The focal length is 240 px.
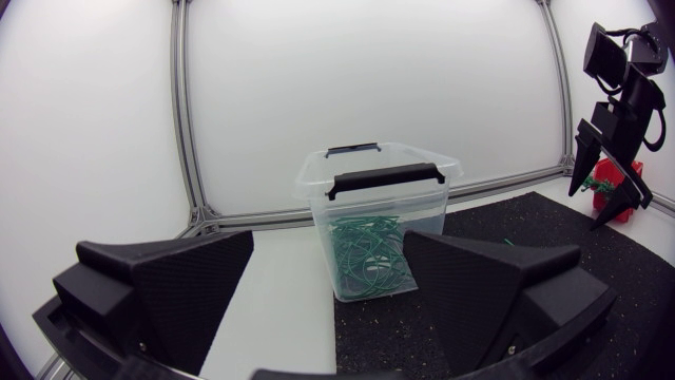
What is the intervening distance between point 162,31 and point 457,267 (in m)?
0.76

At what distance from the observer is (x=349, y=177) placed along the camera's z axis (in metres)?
0.23

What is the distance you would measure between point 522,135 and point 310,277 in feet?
2.59

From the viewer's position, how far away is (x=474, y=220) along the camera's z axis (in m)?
0.45

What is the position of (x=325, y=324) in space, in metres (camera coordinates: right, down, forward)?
(-0.003, 0.193, 0.259)

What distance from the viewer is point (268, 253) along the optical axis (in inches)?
18.36

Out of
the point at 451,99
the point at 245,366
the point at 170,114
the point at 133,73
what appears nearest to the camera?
the point at 245,366

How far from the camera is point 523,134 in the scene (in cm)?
60.7

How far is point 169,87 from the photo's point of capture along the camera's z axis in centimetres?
52.3

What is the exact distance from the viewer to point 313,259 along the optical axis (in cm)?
43.2

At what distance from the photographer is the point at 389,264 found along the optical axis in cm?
26.9

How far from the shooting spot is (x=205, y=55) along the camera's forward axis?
55.4cm

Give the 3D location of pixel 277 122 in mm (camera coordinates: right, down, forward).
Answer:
(-128, -126, 596)

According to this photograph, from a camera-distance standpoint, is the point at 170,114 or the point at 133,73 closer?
the point at 133,73

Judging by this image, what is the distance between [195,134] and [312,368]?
24.67 inches

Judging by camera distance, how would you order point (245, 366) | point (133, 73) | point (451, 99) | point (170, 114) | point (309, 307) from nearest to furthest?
point (245, 366), point (309, 307), point (133, 73), point (170, 114), point (451, 99)

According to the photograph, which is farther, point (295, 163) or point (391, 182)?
point (295, 163)

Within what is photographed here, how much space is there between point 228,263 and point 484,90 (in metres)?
0.77

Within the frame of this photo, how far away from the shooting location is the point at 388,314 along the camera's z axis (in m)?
0.25

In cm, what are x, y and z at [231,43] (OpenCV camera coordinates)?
(-26.4, -35.1, 55.0)

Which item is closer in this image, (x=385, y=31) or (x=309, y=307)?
(x=309, y=307)

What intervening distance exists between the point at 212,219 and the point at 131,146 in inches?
12.18

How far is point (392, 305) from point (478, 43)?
29.13 inches
